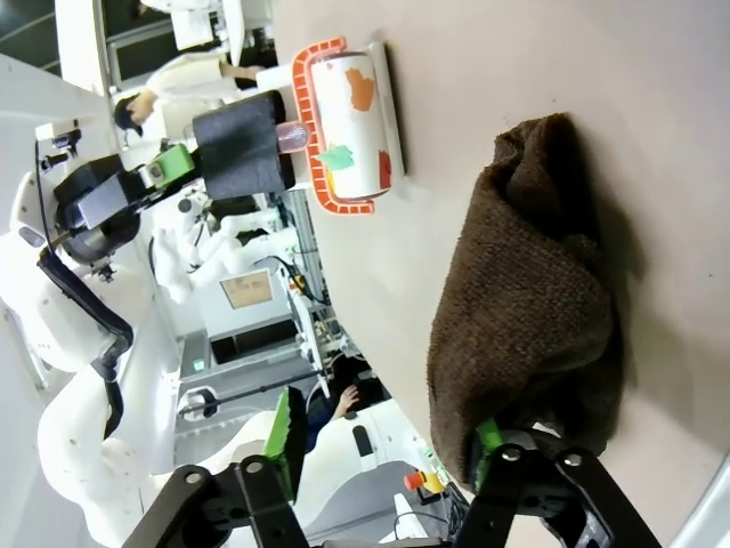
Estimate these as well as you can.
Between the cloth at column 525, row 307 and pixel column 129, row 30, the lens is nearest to the cloth at column 525, row 307.
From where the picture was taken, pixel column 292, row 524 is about 8 cm away.
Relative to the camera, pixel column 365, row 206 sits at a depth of 33 cm.
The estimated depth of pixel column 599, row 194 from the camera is 15 cm.
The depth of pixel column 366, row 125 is 29 cm.
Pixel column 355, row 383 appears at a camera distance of 251 cm.
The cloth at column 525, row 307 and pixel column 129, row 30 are 646 cm apart.
